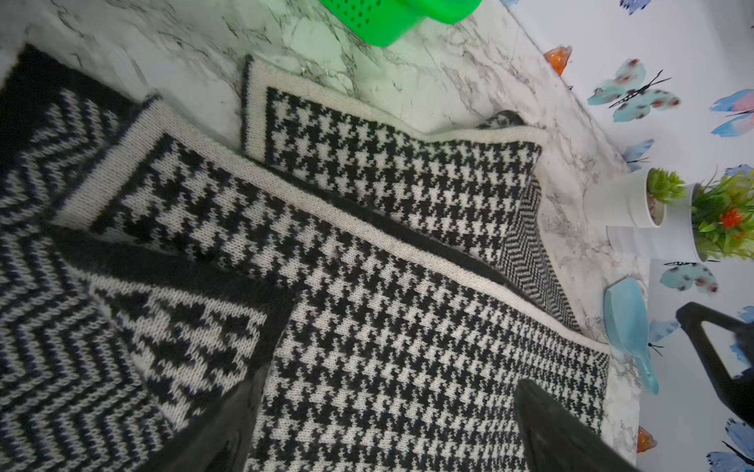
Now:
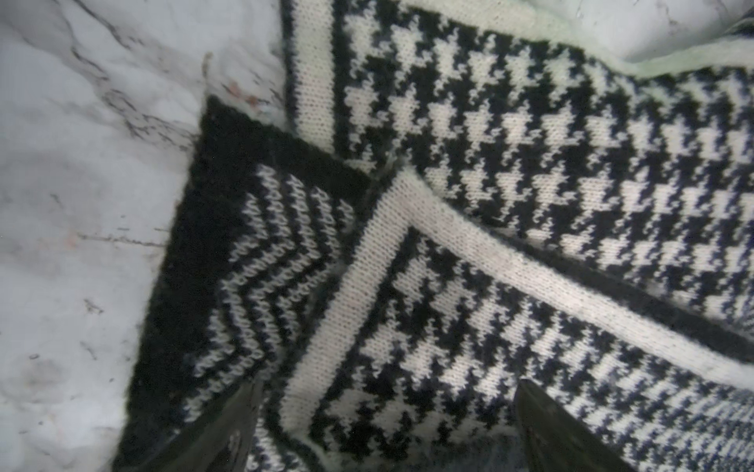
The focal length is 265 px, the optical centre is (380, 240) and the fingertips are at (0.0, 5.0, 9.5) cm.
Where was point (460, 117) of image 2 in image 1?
[333, 151]
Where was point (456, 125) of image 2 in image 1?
[331, 154]
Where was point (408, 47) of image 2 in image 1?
[304, 117]
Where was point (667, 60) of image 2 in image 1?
[440, 139]
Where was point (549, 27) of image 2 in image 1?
[378, 115]
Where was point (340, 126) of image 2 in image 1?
[268, 148]
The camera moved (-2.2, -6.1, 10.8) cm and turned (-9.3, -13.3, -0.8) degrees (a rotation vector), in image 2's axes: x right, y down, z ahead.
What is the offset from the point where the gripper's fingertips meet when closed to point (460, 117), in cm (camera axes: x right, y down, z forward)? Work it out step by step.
Same point in image 1: (333, 151)
Lens distortion: small
Corrected for the turn = (333, 151) rotated by (9.3, 13.3, 0.8) degrees = (396, 101)
Parallax in x = 396 - 460 = -64 px
Pixels from centre = 396 - 380 = 16 px
Depth = (focal length · move right - pixels from centre · move ahead) / parallax = (265 · (-2.2) - 16 · 10.8) / (-64) = (-583 - 172.8) / (-64) = -755.8 / (-64) = 11.8 cm
Right of the camera ≈ 3.6 cm
Down from the camera ≈ -5.2 cm
From the fingertips = (right, down, depth) - fingertips = (3.6, -5.2, 11.8) - (0.0, 5.0, 9.5) = (3.6, -10.2, 2.3) cm
If I closed now, would that point be between the fingertips? no
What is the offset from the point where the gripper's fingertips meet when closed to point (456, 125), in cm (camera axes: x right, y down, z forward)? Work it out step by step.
Same point in image 1: (331, 154)
Lens distortion: small
Corrected for the turn = (331, 154) rotated by (9.3, 13.3, 0.8) degrees = (394, 105)
Parallax in x = 394 - 456 = -62 px
Pixels from centre = 394 - 380 = 14 px
Depth = (focal length · move right - pixels from centre · move ahead) / parallax = (265 · (-2.2) - 14 · 10.8) / (-62) = (-583 - 151.2) / (-62) = -734.2 / (-62) = 11.8 cm
Right of the camera ≈ 3.4 cm
Down from the camera ≈ -4.8 cm
From the fingertips = (right, down, depth) - fingertips = (3.4, -4.8, 11.8) - (0.0, 5.0, 9.5) = (3.4, -9.8, 2.3) cm
If I closed now, would that point be between the fingertips? no
